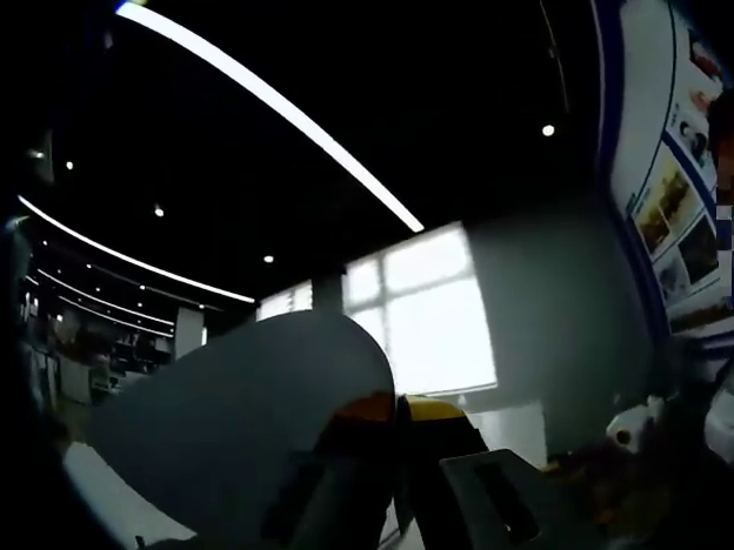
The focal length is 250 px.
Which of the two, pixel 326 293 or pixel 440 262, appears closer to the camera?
pixel 440 262

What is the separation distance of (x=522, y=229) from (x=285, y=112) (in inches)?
91.97

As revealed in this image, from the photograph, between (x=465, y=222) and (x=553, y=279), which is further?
(x=465, y=222)

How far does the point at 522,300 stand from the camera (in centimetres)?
196.7

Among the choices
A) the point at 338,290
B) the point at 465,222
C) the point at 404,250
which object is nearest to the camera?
the point at 465,222

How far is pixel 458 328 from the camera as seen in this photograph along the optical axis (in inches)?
90.70

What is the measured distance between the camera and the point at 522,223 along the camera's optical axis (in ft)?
7.050

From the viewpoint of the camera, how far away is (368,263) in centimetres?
327.1

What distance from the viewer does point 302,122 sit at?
4.190ft

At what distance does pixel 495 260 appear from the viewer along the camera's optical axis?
2.250 metres

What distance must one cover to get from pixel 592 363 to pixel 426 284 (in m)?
1.931

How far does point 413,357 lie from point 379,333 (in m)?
0.533

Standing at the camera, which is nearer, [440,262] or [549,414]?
[549,414]

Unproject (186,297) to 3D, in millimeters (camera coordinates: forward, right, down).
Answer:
(4124, -3778, 449)

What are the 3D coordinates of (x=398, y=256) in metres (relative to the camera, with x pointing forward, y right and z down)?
(3.018, 0.381, -0.224)

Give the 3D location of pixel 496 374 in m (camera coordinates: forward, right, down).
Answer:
(1.921, 1.175, 0.920)

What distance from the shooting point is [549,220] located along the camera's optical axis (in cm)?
195.3

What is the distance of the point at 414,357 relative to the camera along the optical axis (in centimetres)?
250.2

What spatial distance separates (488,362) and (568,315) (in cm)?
87.9

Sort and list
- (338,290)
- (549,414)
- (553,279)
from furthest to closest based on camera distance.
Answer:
(338,290), (553,279), (549,414)

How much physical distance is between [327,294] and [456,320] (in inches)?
75.94

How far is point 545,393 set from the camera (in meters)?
1.569

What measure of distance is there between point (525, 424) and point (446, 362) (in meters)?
1.352
